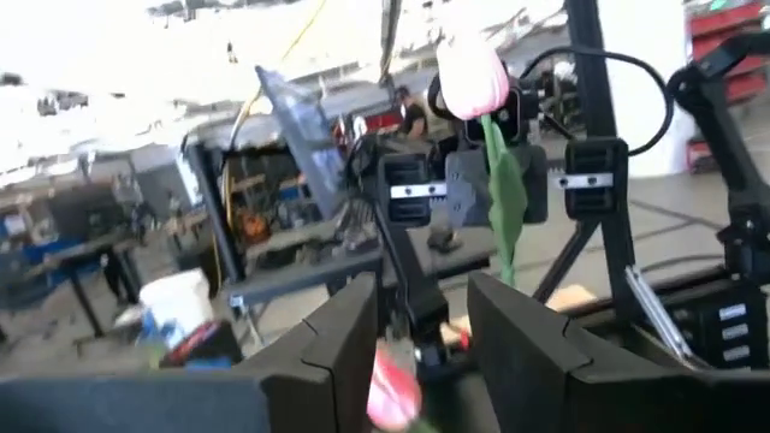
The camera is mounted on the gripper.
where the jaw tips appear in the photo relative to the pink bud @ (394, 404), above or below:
above
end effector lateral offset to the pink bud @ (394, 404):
left by 0.7 cm
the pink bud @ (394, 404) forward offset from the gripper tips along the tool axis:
6.8 cm
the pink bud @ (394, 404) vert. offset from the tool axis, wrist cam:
down by 11.2 cm
